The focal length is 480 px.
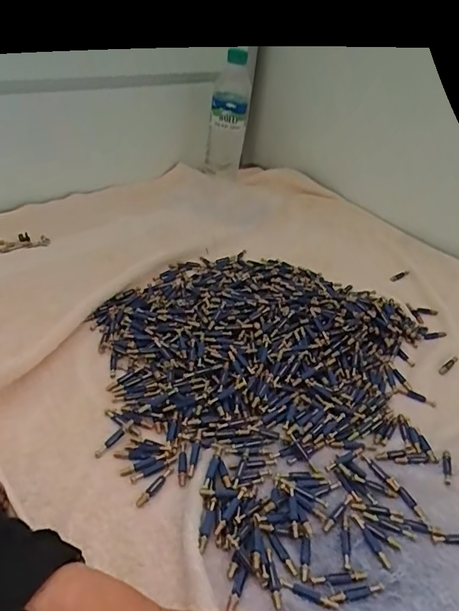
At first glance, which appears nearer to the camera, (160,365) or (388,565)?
(388,565)

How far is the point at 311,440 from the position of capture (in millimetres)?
423

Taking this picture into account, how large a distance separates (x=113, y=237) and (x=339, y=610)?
54.4 cm

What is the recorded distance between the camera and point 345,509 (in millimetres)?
377

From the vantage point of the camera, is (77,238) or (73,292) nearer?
(73,292)

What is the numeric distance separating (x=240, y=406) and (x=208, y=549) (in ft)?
0.430

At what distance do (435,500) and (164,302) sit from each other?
33.7 cm

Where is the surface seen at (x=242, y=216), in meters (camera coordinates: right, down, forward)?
(0.020, -0.132, 0.714)

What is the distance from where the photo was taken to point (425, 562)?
349 mm

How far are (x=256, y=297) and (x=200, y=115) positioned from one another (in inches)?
21.02

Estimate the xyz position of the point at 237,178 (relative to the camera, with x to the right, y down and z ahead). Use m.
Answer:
(0.014, -0.229, 0.868)

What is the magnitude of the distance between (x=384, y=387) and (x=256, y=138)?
706 mm

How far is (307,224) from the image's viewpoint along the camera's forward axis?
0.757 m

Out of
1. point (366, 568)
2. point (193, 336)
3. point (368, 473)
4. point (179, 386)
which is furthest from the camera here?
point (193, 336)

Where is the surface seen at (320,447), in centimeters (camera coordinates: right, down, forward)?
(7.9, 12.4, 42.1)

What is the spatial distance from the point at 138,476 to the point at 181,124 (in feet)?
2.360

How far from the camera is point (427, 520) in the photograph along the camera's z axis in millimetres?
373

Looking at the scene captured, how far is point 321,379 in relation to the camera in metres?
0.476

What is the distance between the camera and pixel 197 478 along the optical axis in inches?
14.95

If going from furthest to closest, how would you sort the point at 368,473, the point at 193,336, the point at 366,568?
the point at 193,336
the point at 368,473
the point at 366,568

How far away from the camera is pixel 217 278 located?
605 mm

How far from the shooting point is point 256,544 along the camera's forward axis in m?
0.338

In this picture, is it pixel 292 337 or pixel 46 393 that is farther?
pixel 292 337
